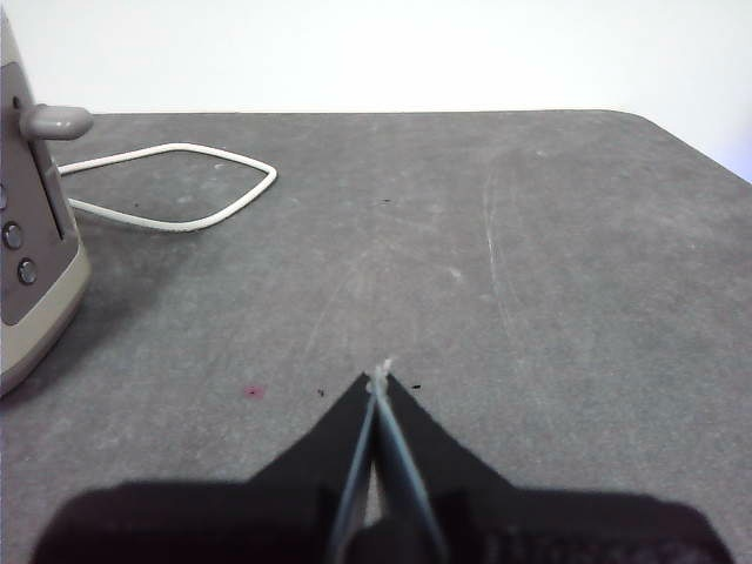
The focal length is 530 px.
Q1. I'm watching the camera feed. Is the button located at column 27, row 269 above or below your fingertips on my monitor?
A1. above

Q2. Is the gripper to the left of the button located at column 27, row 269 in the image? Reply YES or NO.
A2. NO

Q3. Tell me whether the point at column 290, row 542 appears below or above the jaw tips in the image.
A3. below

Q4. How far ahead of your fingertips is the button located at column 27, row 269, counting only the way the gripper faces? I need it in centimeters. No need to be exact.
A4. 14

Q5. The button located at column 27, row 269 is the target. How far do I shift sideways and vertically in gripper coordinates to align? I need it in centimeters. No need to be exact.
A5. 18 to the left, then 2 down

